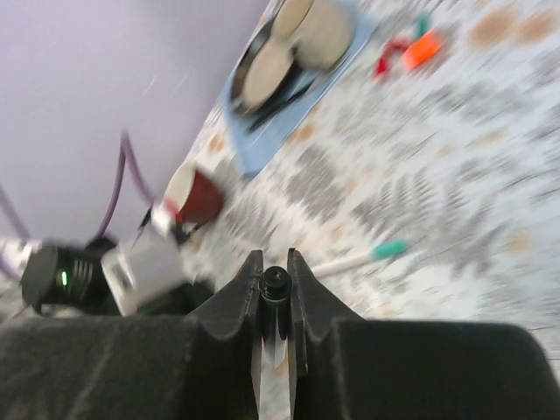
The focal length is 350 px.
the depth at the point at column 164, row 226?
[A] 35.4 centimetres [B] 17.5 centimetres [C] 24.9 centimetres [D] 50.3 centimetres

[C]

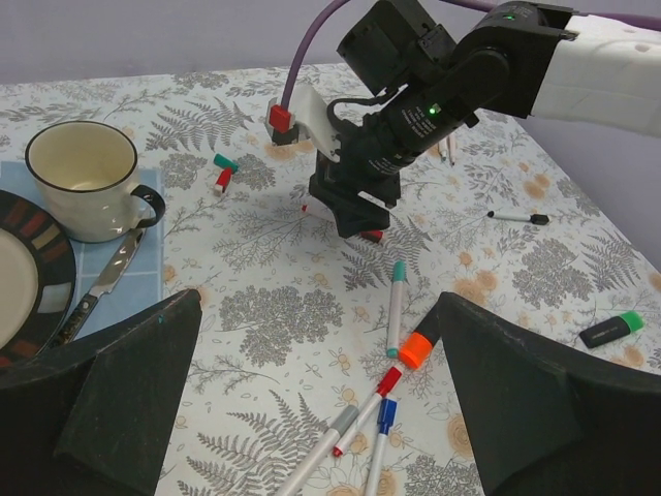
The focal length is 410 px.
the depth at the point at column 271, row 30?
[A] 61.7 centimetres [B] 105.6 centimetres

[A]

